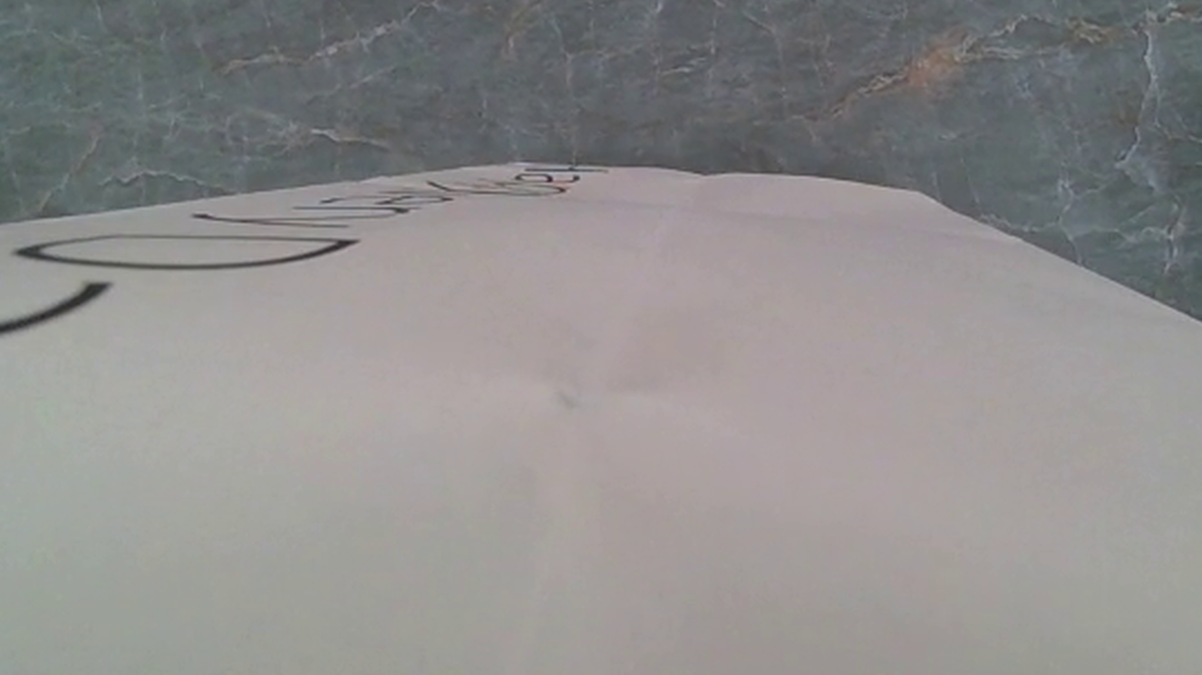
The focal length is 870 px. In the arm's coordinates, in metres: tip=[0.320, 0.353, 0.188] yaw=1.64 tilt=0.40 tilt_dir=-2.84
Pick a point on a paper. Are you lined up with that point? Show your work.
Paper: pixel (973, 591)
Going straight down, the gripper lands at: (742, 323)
Error right in the picture: about 0.024 m
Error up in the picture: about 0.011 m (measured in the arm's xy plane; from this camera angle, the point appears below the landing spot)
Picture right, in the arm's axes = (cos(yaw), sin(yaw)) = (cos(1.64), sin(1.64)) = (-0.069, 0.998)
Picture up, in the arm's axes = (-sin(yaw), cos(yaw)) = (-0.998, -0.069)
Move = error right * picture right + error up * picture up = 0.024 * (-0.069, 0.998) + 0.011 * (-0.998, -0.069) = (-0.013, 0.023) m
New position = tip + move = (0.320, 0.353) + (-0.013, 0.023) = (0.307, 0.376) m
Distance to move = sqrt((-0.013)^2 + 0.023^2) = 0.026 m
Lined up (within 0.02 m)? 0.026 >= 0.02, so no
